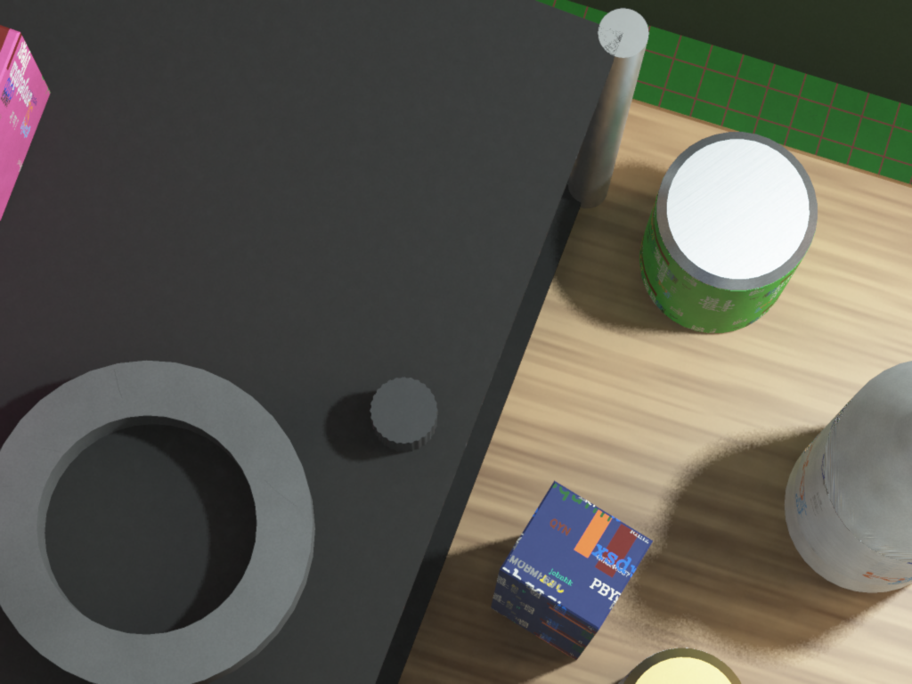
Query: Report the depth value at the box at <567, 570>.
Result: Its depth is about 126 cm.
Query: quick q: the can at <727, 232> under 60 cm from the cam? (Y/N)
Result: N.
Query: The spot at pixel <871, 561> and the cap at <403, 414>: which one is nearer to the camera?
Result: Looks like the cap at <403, 414>.
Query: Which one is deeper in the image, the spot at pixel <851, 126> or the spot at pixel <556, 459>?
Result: I think the spot at pixel <851, 126>.
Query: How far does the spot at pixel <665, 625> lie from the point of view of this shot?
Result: Close to 146 cm.
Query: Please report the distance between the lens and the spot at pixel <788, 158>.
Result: Approximately 137 cm.
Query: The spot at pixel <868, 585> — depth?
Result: Its depth is about 143 cm.
